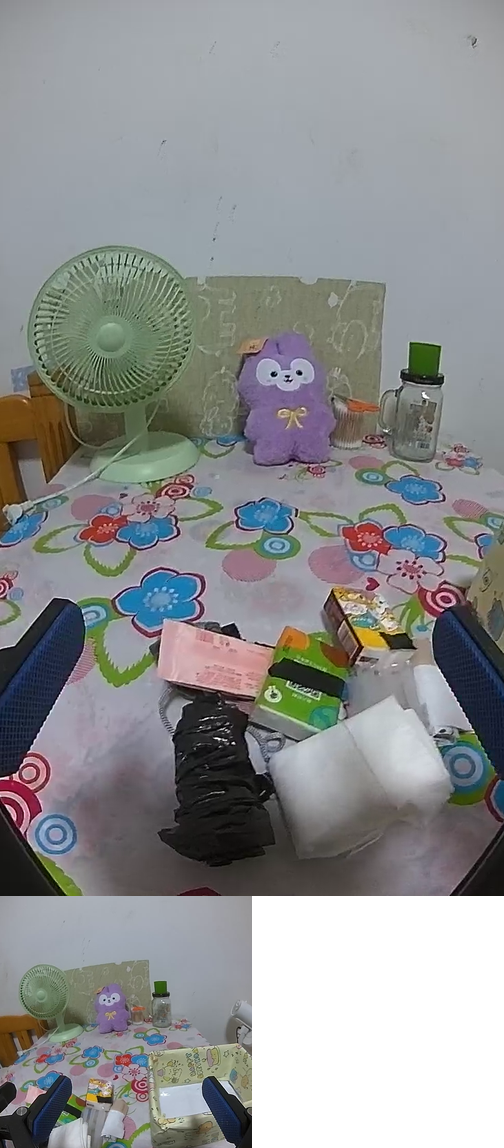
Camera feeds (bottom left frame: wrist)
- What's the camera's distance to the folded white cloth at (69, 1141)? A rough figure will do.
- 173 mm
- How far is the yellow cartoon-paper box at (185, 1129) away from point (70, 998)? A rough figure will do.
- 751 mm
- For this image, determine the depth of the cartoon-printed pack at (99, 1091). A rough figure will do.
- 298 mm
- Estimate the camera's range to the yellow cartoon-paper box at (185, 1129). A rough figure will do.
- 141 mm
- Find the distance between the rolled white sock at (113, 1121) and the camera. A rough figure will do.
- 237 mm
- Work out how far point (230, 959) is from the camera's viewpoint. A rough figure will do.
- 662 mm
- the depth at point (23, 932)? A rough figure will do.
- 633 mm
